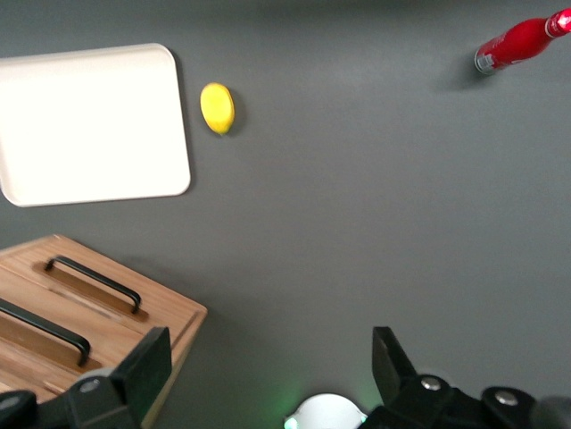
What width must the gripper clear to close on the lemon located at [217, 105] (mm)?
54 millimeters
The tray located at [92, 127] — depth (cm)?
64.8 centimeters
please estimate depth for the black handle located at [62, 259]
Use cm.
56.9 centimeters
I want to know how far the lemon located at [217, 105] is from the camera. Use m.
0.593 meters
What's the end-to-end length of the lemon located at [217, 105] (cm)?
8.9 centimeters
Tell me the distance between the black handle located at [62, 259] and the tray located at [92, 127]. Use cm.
25.4 centimeters
